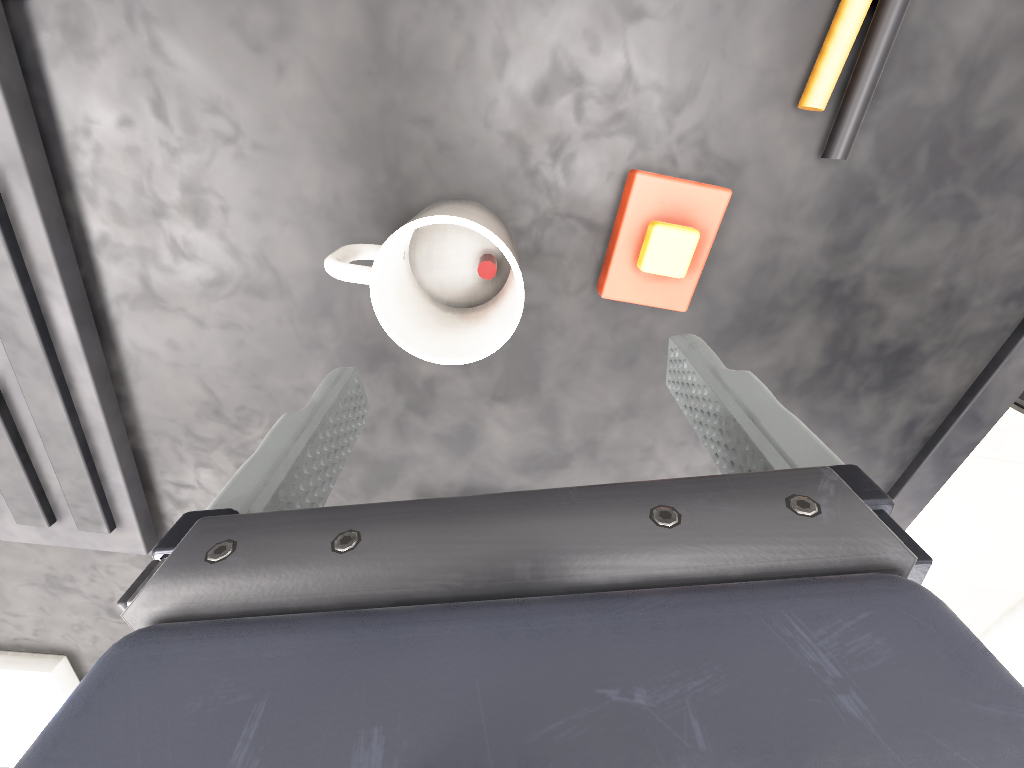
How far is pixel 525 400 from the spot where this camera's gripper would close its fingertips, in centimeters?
24.6

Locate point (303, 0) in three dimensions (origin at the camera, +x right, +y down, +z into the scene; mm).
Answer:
(-125, -231, 269)

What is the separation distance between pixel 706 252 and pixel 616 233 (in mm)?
67

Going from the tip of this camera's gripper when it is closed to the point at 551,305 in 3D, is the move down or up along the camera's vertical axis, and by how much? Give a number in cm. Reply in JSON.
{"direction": "up", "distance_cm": 6.1}

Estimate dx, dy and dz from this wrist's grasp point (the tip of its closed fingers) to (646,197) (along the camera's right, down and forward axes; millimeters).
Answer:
(91, -124, 142)

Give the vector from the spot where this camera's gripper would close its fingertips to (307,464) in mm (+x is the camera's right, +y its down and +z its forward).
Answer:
(-55, 25, -45)

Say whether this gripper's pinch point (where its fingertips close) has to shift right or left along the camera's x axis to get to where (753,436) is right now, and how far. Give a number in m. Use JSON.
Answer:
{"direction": "right", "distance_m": 0.056}

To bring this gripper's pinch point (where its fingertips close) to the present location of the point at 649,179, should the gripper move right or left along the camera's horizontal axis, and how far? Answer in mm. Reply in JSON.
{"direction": "right", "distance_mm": 92}

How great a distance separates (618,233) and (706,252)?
0.219ft

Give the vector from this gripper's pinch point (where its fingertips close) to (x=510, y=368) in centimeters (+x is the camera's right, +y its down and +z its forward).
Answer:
(-0.2, -1.0, 22.9)

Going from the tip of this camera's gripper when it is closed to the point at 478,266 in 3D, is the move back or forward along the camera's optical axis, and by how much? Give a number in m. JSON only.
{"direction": "forward", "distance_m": 0.157}

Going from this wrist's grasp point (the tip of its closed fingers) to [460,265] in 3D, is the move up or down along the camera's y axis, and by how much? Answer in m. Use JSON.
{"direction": "up", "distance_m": 0.087}

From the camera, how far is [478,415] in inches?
16.38

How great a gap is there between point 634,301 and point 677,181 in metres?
0.09

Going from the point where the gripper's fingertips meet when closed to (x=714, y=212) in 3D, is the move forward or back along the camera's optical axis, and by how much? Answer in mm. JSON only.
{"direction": "forward", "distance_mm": 147}

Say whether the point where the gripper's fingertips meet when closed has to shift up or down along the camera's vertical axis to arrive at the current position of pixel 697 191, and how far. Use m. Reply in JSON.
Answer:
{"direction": "up", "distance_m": 0.128}

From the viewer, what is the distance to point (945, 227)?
34.0 cm

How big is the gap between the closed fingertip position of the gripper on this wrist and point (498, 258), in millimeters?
199

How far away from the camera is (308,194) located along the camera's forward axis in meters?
0.32

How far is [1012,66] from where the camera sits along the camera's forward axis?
0.29 m
